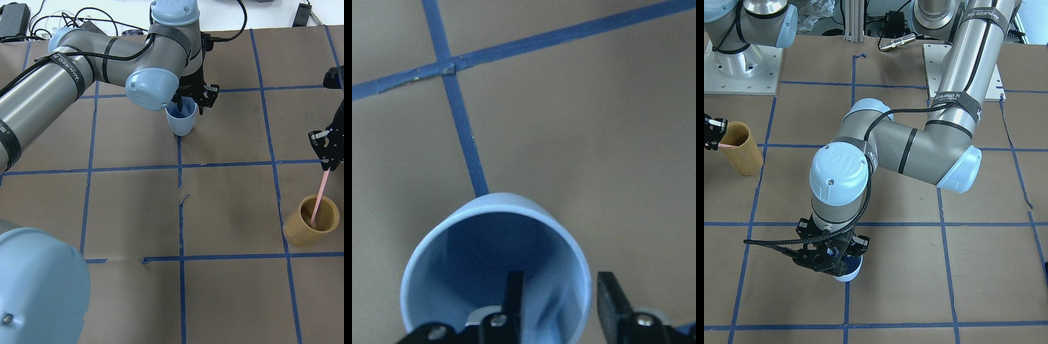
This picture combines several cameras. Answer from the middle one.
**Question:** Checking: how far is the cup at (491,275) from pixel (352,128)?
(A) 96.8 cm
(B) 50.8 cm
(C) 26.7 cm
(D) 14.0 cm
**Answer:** D

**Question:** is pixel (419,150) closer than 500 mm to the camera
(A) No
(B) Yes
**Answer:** B

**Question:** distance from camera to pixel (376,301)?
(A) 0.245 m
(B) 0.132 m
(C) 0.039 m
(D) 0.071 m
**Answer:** A

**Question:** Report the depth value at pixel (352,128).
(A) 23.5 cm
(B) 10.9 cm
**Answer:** A

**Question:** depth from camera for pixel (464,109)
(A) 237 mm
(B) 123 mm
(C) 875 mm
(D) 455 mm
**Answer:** A

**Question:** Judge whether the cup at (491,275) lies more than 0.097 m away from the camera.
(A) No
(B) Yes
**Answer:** B

